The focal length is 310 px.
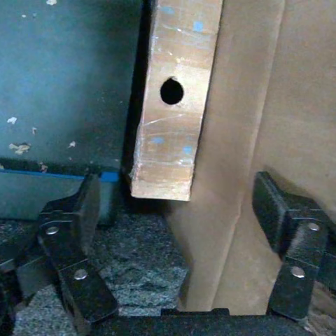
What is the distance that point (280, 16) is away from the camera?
0.148m

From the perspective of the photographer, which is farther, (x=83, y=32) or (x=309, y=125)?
(x=83, y=32)

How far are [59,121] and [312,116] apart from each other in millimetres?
169

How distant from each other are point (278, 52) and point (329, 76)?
34 mm

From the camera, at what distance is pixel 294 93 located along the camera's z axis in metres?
0.138

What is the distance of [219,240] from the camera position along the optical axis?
188mm

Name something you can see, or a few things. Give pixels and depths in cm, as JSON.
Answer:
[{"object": "cardboard box", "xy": [178, 105], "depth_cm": 20.3}]

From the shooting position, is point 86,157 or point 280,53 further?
point 86,157

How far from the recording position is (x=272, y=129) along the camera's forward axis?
0.497 ft

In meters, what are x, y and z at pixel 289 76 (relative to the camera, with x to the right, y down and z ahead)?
(0.056, -0.042, 0.141)

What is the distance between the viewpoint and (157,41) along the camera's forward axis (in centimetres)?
18.8

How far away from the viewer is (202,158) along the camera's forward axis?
0.210 metres

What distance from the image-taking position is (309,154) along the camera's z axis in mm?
132

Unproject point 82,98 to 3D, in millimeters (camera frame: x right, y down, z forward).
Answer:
(-63, -51, 221)

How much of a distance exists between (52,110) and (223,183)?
0.132 meters

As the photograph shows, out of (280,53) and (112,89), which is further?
(112,89)

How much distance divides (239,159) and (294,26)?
7.0 centimetres

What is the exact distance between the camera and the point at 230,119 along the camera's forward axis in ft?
0.598
